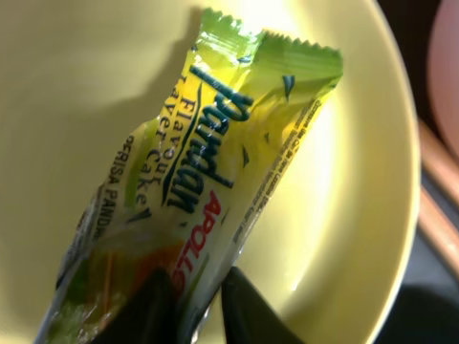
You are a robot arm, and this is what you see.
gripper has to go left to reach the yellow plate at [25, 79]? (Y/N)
Y.
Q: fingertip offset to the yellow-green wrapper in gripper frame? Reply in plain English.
Reaching the yellow-green wrapper means the fingers travel 0.1in right, 1.5in up and 0.1in forward.
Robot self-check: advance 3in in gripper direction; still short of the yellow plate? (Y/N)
N.
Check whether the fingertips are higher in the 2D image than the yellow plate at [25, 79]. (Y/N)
N.
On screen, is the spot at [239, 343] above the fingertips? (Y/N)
N.
